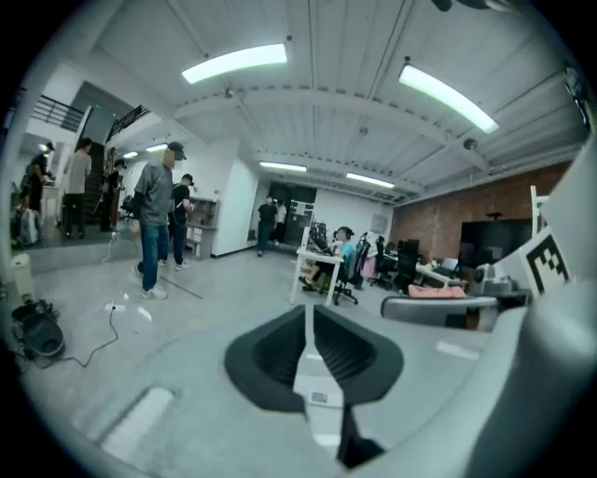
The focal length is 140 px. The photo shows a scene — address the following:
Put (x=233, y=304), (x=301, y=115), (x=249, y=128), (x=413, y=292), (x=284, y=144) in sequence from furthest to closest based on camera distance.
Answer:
(x=284, y=144), (x=249, y=128), (x=301, y=115), (x=233, y=304), (x=413, y=292)

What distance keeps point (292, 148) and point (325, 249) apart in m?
2.674

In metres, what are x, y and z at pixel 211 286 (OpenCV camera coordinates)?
(-1.392, 0.750, 1.810)

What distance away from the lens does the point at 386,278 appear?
3435mm

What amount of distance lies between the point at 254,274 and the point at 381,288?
299.1cm

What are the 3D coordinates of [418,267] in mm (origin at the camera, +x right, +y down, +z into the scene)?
(2305, 642, 2368)

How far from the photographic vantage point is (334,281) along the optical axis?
178.1 centimetres

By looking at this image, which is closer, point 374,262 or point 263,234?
point 374,262

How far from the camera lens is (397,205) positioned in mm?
4513

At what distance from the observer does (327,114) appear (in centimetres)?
179.9

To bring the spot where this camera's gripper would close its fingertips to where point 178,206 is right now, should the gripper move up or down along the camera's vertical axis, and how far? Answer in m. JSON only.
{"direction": "up", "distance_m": 0.508}

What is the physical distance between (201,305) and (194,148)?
12.735ft

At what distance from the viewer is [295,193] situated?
5.168m

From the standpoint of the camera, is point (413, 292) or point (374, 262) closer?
point (413, 292)

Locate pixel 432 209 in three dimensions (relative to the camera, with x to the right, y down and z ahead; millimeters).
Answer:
(3272, -676, 2848)

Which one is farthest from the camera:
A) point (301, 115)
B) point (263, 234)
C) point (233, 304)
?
point (263, 234)

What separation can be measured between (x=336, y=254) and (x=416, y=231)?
124.41 inches

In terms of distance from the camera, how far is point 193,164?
2.838 m

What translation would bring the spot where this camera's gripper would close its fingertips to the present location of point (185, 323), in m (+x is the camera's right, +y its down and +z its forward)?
(-1.176, 0.804, 0.886)

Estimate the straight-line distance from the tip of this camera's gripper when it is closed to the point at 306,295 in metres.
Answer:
2.343

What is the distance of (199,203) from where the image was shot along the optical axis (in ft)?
9.180

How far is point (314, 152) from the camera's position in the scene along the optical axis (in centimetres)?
309.4

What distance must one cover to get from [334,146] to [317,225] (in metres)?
2.002

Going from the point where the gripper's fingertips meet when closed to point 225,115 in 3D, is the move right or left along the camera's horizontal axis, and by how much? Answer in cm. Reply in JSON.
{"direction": "left", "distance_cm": 150.2}

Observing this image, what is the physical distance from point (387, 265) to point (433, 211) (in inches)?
72.66

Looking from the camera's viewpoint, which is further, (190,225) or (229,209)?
(229,209)

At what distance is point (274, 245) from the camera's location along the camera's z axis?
207.40 inches
